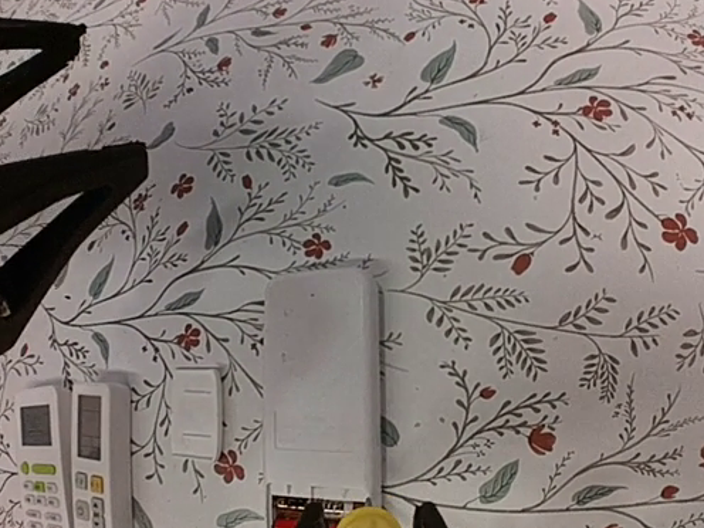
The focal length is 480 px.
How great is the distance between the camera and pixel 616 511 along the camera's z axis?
0.169 m

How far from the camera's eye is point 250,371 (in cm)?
24.0

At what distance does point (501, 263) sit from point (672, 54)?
161 mm

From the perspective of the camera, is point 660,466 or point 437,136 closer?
point 660,466

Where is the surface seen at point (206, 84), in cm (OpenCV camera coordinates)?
(-10.1, -12.4, 30.9)

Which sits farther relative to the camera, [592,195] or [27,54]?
[27,54]

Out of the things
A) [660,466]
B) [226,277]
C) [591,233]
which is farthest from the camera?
[226,277]

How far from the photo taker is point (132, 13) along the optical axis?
375 millimetres

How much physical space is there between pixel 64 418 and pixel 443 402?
0.230m

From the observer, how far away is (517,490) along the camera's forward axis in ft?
0.609

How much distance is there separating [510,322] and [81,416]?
0.241 metres

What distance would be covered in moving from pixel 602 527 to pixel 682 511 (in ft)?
0.125

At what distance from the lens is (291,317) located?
0.728 ft

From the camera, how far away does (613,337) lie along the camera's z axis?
0.624ft

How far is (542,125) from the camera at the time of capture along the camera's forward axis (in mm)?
227

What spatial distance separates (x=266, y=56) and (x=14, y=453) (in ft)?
1.115

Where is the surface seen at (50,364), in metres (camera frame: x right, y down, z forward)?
(-0.212, 0.069, 0.290)

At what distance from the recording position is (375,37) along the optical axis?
10.81 inches

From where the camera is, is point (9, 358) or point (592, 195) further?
point (9, 358)

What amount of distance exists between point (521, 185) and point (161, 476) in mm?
246

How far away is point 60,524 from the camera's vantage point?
235 millimetres

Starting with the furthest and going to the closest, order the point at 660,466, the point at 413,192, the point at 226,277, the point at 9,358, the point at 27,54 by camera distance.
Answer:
the point at 27,54
the point at 9,358
the point at 226,277
the point at 413,192
the point at 660,466

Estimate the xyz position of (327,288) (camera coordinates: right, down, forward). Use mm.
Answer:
(-11, 11, 220)
